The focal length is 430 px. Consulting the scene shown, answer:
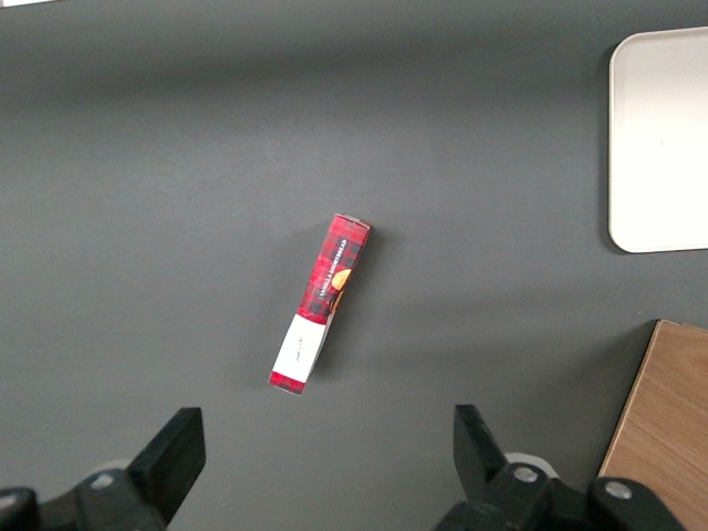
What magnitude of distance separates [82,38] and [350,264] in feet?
1.43

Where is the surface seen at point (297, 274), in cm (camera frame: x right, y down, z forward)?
(-7.7, 0.3, 55.9)

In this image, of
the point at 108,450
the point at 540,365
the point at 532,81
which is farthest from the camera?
the point at 108,450

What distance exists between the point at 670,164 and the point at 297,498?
654 millimetres

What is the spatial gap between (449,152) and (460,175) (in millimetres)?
32

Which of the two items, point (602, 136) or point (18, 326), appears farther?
point (18, 326)

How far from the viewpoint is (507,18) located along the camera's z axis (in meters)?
0.51

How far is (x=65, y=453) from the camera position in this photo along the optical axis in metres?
0.60

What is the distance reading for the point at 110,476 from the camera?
10.1 cm

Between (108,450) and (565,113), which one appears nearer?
(565,113)

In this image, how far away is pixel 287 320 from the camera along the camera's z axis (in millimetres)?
568

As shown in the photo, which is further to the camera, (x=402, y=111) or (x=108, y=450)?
(x=108, y=450)

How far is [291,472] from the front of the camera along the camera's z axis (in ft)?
1.96

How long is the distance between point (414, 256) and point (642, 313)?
303 mm

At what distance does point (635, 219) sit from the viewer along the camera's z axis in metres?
0.54

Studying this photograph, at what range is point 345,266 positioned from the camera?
481mm

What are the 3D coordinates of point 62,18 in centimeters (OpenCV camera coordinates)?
(-35.8, -31.1, 52.7)

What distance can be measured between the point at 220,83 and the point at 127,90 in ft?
0.39

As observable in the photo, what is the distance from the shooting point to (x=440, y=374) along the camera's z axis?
0.57 metres

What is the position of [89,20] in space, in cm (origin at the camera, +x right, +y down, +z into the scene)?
(-32.7, -30.9, 52.7)

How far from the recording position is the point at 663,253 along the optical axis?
0.54 metres

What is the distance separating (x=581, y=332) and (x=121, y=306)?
0.60 metres

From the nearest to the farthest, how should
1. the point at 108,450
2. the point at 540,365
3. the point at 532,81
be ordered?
the point at 532,81 < the point at 540,365 < the point at 108,450
